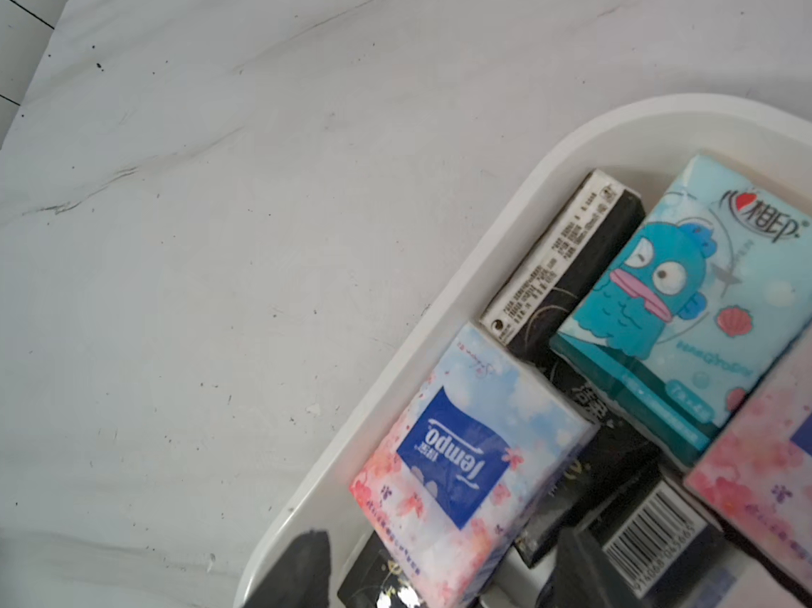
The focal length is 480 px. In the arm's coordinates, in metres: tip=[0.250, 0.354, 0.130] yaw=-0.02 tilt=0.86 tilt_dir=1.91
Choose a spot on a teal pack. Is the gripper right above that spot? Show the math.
Teal pack: at (728, 269)
Going straight down, the gripper lands at: (520, 523)
Offset right in the image: about 0.067 m
Offset up in the image: about 0.067 m
Image right, in the arm's axes = (cos(yaw), sin(yaw)) = (cos(-0.02), sin(-0.02)) = (1.000, -0.020)
Image up, in the arm's axes = (-sin(yaw), cos(yaw)) = (0.020, 1.000)
Move = offset right * image right + offset up * image up = 0.067 * (1.000, -0.020) + 0.067 * (0.020, 1.000) = (0.068, 0.066) m
New position = tip + move = (0.250, 0.354) + (0.068, 0.066) = (0.318, 0.420) m
Distance to move = sqrt(0.068^2 + 0.066^2) = 0.095 m
Lined up (within 0.02 m)? 0.095 >= 0.02, so no
